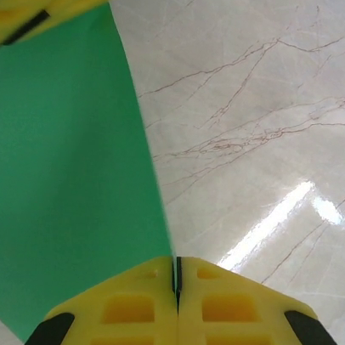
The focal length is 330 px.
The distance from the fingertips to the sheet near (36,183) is 6.0 centimetres.
